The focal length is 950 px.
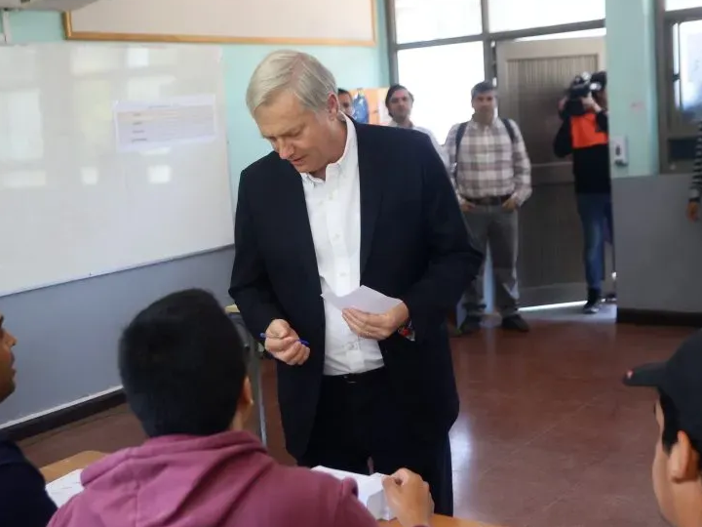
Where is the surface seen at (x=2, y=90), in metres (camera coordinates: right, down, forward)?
(-1.74, -0.86, 4.78)

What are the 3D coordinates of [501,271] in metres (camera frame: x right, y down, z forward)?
(1.05, 0.06, 6.68)

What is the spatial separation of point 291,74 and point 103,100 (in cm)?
356

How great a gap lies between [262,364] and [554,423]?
2200 millimetres

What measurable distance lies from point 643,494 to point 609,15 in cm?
381

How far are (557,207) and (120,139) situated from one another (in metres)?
3.50

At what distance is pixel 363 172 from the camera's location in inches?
84.5

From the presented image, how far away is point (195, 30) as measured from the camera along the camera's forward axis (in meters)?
5.90

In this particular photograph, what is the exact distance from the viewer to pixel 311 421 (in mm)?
2158

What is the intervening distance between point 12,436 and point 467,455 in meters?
2.32

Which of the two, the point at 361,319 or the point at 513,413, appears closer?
the point at 361,319

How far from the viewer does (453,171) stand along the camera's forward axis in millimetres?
6591

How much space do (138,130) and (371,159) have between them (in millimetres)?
3584

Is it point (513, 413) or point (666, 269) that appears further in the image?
point (666, 269)

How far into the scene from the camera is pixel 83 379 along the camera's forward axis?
5273 millimetres

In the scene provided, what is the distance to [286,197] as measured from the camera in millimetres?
2197

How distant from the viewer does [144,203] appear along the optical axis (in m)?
5.54

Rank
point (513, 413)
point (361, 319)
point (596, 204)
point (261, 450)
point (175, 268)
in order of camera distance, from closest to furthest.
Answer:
point (261, 450)
point (361, 319)
point (513, 413)
point (175, 268)
point (596, 204)

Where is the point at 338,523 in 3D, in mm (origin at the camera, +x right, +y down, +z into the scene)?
(-16, 335, 1218)

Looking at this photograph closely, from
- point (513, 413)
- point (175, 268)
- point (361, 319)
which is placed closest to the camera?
point (361, 319)

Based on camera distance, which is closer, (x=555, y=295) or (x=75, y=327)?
(x=75, y=327)

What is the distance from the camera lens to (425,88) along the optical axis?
25.3 ft

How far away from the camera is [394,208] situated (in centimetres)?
213
